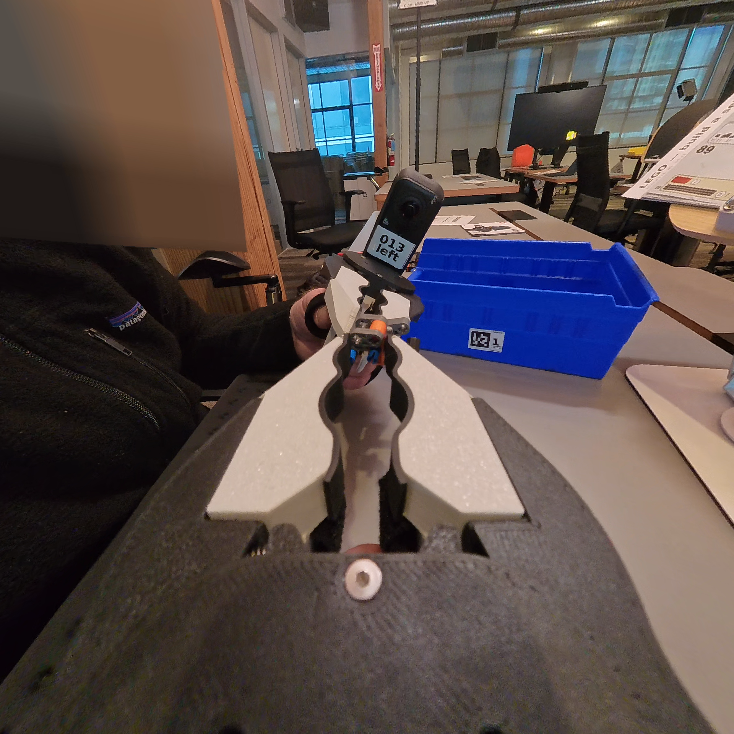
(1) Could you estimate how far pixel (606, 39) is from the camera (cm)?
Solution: ~493.1 centimeters.
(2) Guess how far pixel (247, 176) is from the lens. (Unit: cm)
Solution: ~62.2 centimeters.
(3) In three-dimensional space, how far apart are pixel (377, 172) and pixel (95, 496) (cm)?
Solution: ~277.0 centimeters.
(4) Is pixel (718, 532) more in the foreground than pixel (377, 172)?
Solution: Yep.
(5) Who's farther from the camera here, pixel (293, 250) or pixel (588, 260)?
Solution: Pixel (293, 250).
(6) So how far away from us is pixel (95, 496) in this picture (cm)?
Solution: ~22.1 centimeters.
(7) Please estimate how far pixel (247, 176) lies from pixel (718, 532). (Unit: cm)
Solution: ~80.4 centimeters.
